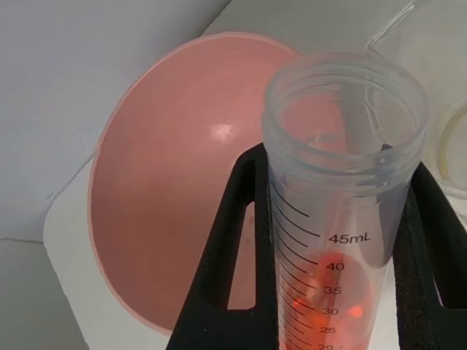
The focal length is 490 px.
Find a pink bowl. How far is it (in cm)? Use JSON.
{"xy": [181, 131], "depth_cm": 29.2}
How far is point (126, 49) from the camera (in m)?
0.323
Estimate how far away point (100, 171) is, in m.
0.267
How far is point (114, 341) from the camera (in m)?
0.335
